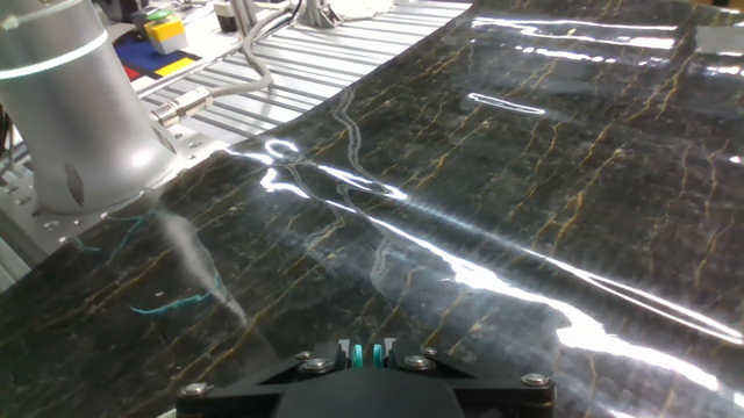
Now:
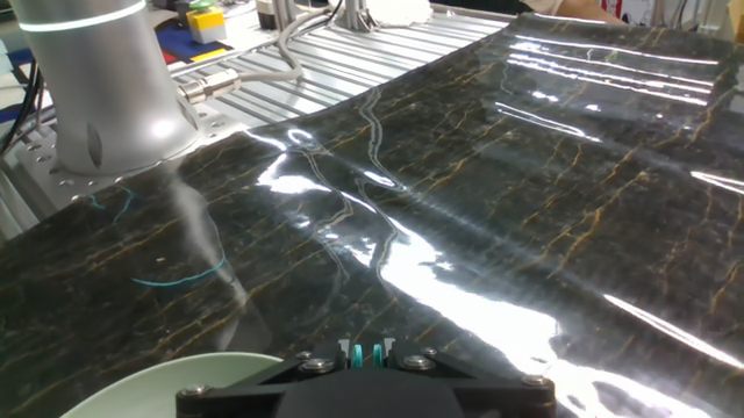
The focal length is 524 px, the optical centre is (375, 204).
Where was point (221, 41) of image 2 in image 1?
[183, 49]
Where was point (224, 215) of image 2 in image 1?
[216, 240]
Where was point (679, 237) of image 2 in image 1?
[659, 212]
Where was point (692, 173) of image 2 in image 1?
[665, 145]
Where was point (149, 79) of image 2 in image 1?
[121, 111]
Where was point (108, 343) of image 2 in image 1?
[121, 386]
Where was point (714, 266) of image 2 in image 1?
[695, 238]
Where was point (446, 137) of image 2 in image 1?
[425, 133]
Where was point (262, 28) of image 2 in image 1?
[223, 31]
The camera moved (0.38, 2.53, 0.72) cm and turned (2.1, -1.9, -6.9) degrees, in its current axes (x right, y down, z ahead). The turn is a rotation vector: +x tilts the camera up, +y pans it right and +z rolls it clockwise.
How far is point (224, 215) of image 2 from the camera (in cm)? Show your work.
In image 1: (216, 240)
Lens distortion: small
Without the rotation = (216, 240) rotated by (-2.1, 1.9, 6.9) degrees = (230, 241)
Shift in y = 241 - 215 = 26 px
Pixels from centre = 241 - 204 = 37 px
Depth = (focal length × move down - pixels from centre × move ahead) / shift = (524 × 2.53 - 37 × 0.72) / 26 = (1325.72 - 26.64) / 26 = 1299.08 / 26 = 50.0 cm
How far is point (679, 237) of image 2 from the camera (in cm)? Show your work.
In image 1: (659, 212)
Lens distortion: small
Without the rotation = (659, 212) rotated by (-2.1, 1.9, 6.9) degrees = (678, 267)
Shift in y = 267 - 237 = 30 px
Pixels from centre = 267 - 204 = 63 px
Depth = (focal length × move down - pixels from centre × move ahead) / shift = (524 × 2.53 - 63 × 0.72) / 30 = (1325.72 - 45.36) / 30 = 1280.36 / 30 = 42.7 cm
